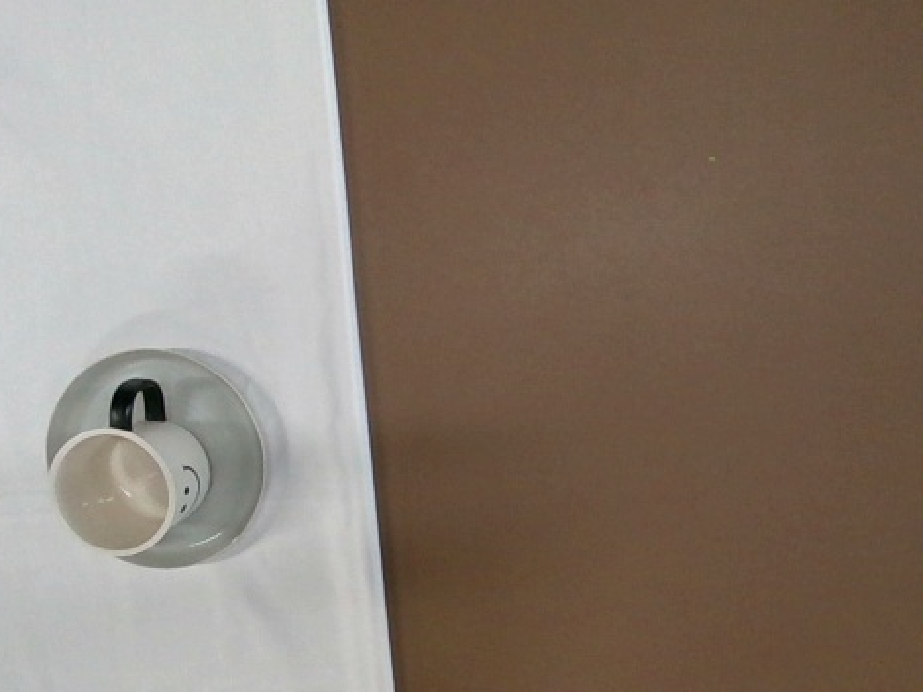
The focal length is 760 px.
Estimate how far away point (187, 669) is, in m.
0.675
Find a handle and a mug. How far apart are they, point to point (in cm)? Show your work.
Handle: pixel (124, 398), depth ≈ 58.0 cm
Mug: pixel (128, 480), depth ≈ 62.5 cm
Difference across the image ≈ 6.7 cm
Depth difference = 62.5 − 58.0 = 4.5 cm
Total distance = √(difference across the image² + depth difference²) = √(6.7² + 4.5²) = 8.1 cm
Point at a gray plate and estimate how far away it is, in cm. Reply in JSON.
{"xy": [203, 402], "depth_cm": 62.8}
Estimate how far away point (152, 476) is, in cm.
62.9
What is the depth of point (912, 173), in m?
0.572
